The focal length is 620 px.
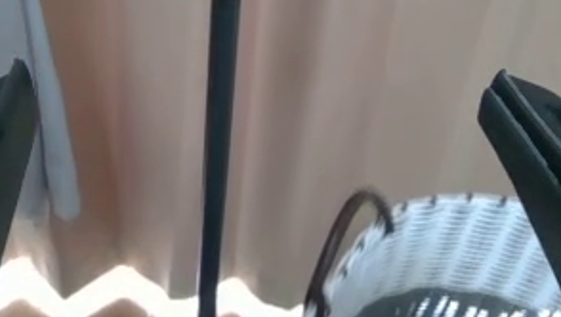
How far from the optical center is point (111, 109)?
2.855 ft

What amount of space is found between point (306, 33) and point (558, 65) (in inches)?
13.69

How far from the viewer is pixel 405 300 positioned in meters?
0.816

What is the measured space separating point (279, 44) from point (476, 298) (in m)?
0.414

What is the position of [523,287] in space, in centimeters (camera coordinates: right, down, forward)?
(29.7, 15.6, 80.8)

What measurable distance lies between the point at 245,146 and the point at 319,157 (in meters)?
0.119

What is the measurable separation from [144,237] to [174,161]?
0.585 ft

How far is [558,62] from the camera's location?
0.876 m

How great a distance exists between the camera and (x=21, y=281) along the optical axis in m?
1.037

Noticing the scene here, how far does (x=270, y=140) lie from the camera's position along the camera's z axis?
37.22 inches

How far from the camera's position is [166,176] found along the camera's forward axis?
98.9 centimetres

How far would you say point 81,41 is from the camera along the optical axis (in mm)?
784

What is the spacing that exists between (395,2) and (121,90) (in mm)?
388

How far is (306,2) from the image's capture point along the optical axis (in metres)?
0.792

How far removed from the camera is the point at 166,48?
823 mm

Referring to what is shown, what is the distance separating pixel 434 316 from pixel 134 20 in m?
0.545

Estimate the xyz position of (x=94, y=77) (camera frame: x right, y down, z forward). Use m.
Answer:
(-0.254, -0.111, 0.828)

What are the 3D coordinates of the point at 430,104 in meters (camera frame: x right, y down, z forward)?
(0.218, -0.082, 0.936)
